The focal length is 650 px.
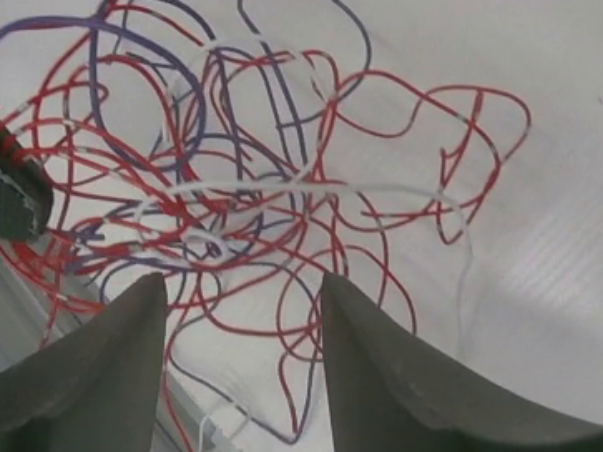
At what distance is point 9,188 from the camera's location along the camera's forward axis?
14.8 centimetres

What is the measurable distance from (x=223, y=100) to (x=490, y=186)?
0.143 m

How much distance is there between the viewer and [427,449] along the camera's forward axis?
67 millimetres

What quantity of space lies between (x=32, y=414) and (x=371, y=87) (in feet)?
0.848

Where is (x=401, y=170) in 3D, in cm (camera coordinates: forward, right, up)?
(29.5, 4.5, 2.6)

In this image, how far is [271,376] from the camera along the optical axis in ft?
1.023

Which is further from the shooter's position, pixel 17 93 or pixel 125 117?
pixel 17 93

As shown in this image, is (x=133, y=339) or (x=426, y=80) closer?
(x=133, y=339)

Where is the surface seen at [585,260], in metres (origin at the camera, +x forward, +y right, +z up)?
(0.261, 0.110, -0.013)

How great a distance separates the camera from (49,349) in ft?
0.314

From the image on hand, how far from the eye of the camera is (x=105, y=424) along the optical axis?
0.289 ft

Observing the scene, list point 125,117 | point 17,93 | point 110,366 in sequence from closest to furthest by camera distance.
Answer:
point 110,366, point 125,117, point 17,93

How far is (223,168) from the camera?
0.335 meters

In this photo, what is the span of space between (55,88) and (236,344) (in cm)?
19.2

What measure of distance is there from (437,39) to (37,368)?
0.251 metres

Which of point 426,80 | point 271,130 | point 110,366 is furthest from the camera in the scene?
point 271,130

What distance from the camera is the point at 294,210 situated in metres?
0.313

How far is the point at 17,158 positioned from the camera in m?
0.148

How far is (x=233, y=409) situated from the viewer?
31.9cm

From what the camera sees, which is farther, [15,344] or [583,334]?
[15,344]

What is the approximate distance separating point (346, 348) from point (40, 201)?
0.277 feet

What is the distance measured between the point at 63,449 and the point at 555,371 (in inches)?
9.13

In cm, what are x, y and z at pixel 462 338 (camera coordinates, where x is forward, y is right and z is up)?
(27.7, 6.7, -4.6)
